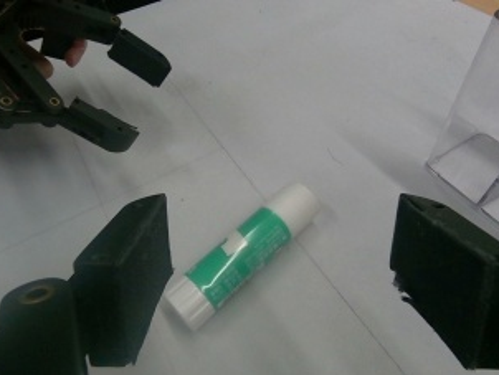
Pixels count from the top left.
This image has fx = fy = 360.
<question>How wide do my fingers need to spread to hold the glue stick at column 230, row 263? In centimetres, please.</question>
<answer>Approx. 2.2 centimetres.</answer>
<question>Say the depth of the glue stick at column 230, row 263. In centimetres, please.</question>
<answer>Approx. 17.7 centimetres.</answer>
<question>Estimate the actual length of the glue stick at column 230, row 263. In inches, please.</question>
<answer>Approx. 3.7 inches.</answer>
